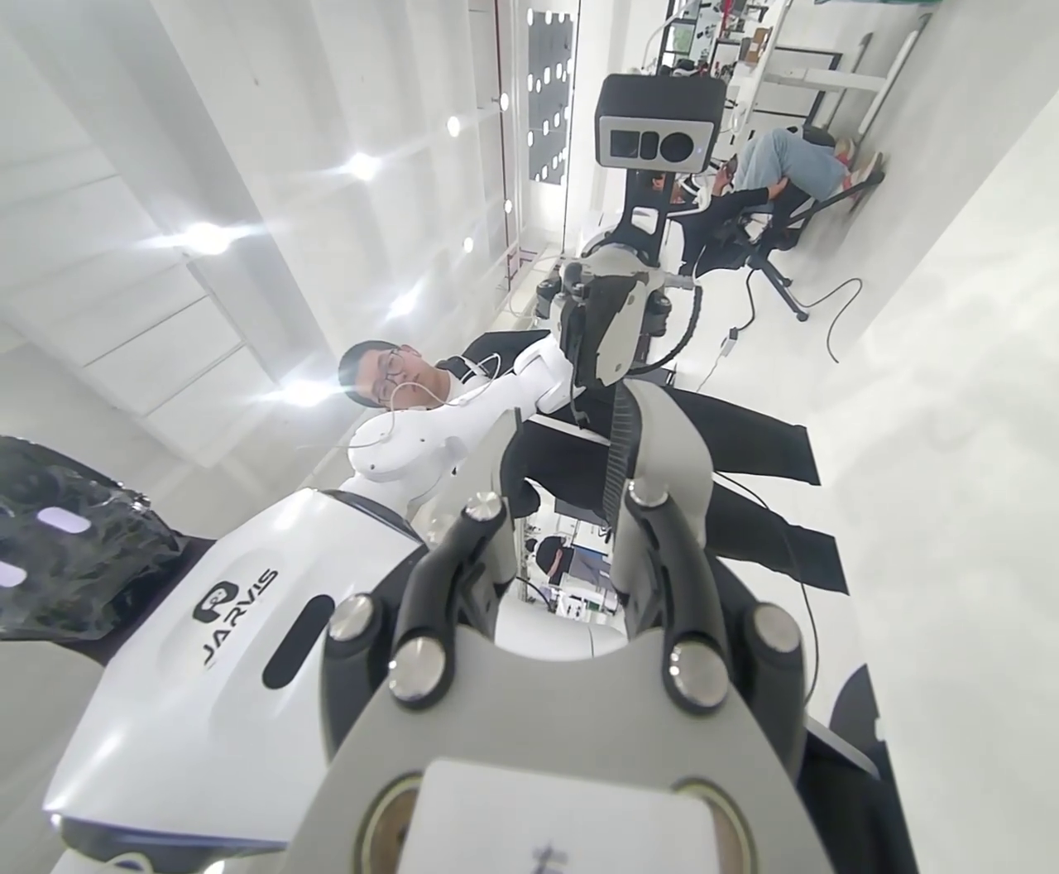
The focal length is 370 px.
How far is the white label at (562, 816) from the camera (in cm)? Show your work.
True size ~ 3.6 cm
Opposite edges: (413, 816), (711, 816)
Size in pixels = 711 - 413 = 298 px
Depth = focal length * true size / size in pixels = 370 * 3.6 / 298 = 4.5 cm
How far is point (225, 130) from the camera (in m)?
2.89
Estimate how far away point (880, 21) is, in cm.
197.1
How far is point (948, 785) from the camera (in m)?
0.23
